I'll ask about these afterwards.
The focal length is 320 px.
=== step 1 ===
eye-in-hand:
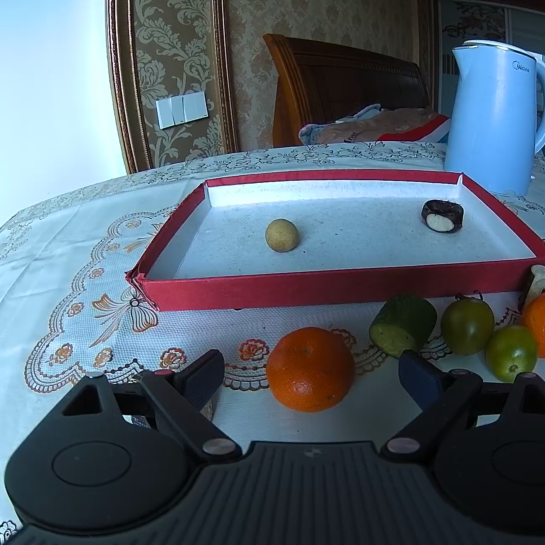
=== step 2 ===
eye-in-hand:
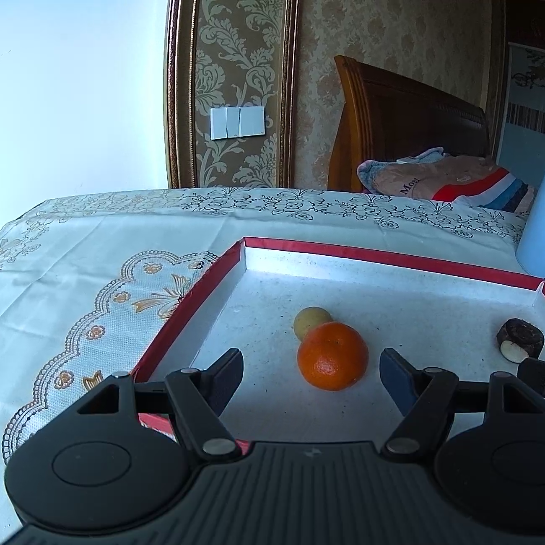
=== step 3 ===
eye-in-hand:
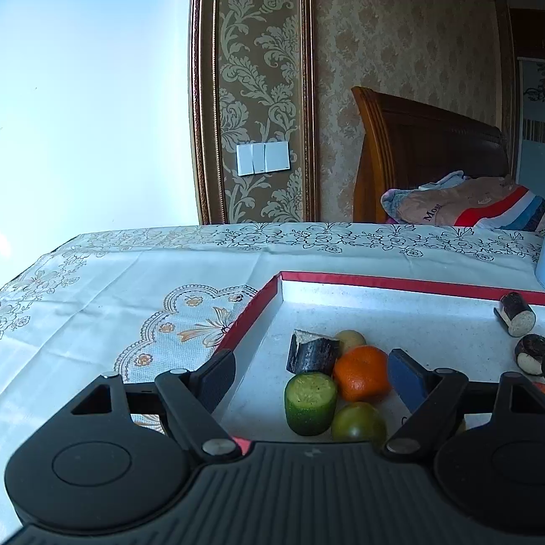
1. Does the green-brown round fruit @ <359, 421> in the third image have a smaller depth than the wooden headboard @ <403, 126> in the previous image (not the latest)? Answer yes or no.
yes
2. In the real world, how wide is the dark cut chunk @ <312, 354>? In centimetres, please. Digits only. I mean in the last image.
3.4
